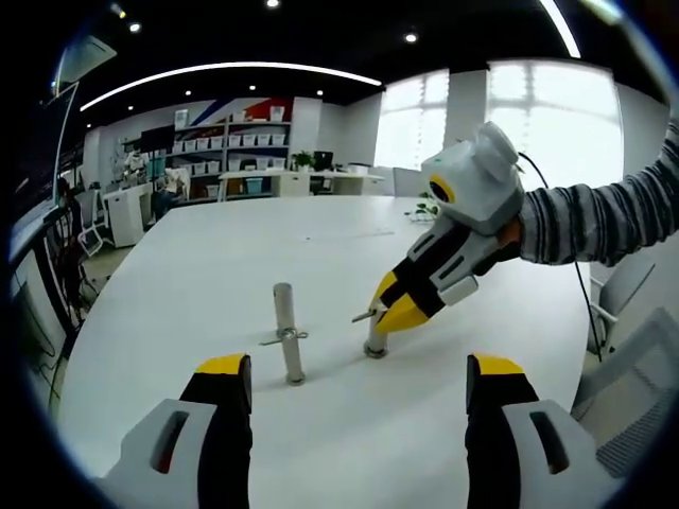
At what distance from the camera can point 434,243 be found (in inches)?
8.04

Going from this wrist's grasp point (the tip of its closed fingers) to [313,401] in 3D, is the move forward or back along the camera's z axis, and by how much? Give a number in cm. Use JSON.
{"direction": "forward", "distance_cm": 5.2}

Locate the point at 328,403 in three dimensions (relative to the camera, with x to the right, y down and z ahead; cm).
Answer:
(-2.2, 12.6, 16.7)

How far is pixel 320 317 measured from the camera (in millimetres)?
277

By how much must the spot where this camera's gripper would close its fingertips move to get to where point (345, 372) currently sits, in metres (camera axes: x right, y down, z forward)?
(-0.012, 0.052, 0.086)

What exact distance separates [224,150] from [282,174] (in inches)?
100.39

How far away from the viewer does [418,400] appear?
0.17 metres

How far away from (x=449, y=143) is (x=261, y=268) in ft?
10.04

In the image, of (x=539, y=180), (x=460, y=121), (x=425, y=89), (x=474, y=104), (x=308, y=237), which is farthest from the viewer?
(x=425, y=89)

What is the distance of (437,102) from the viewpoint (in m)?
2.69

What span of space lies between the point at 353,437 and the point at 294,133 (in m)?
5.55

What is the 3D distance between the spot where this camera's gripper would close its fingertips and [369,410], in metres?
0.09

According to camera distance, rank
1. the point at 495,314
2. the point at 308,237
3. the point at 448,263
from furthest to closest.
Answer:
the point at 308,237 > the point at 495,314 > the point at 448,263

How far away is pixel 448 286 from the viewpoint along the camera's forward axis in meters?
0.17

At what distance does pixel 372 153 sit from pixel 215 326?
469.7 cm

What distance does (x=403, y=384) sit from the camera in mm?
193

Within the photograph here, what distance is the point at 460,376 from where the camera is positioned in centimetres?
19.9

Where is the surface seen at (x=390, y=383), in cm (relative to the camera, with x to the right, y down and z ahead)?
(3.6, 12.0, 19.4)

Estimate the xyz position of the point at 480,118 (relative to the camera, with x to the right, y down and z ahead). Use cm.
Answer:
(156.7, -176.0, 204.8)

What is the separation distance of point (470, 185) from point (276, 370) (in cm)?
23.3

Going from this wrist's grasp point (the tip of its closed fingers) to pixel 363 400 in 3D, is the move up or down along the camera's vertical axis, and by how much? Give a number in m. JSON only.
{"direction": "down", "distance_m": 0.067}

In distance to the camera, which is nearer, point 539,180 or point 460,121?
point 539,180

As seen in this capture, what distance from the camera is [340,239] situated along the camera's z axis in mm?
552

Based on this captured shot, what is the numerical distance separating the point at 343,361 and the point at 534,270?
62.1cm

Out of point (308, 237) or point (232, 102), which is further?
point (232, 102)

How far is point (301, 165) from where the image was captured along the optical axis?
310.1 centimetres

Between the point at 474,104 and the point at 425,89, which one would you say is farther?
the point at 425,89
